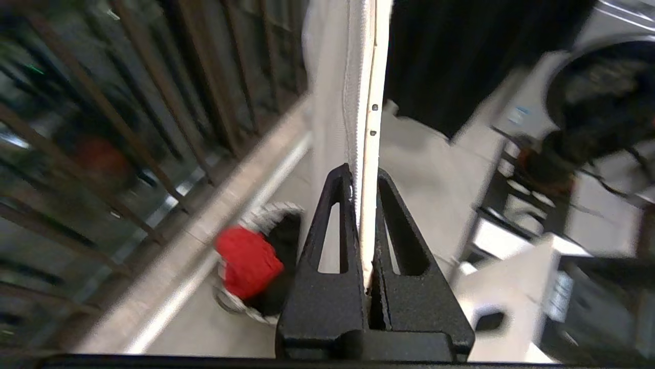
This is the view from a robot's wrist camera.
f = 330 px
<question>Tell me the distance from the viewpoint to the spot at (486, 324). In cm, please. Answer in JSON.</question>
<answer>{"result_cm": 36.3}</answer>
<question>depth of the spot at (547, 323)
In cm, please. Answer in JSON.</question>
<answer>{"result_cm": 28.2}</answer>
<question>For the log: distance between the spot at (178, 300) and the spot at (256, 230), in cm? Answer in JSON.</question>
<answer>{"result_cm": 37.0}</answer>
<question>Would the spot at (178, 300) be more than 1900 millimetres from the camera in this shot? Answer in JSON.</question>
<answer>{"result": false}</answer>
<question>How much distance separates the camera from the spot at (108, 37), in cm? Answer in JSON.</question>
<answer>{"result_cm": 64.0}</answer>
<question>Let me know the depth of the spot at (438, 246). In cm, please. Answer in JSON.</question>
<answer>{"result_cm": 134.4}</answer>
